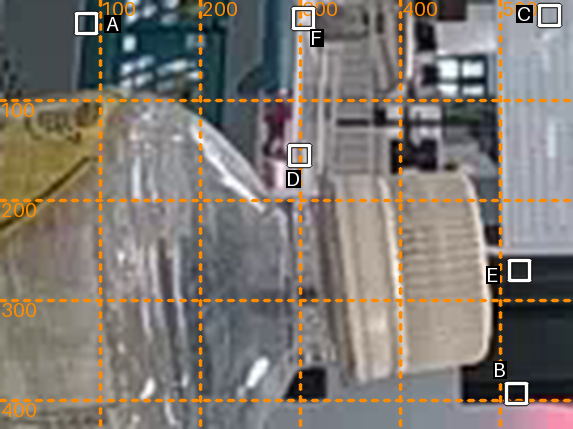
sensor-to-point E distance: 5.3 ft
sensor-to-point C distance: 5.9 ft
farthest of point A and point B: point B
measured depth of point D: 5.9 ft
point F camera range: 5.7 ft
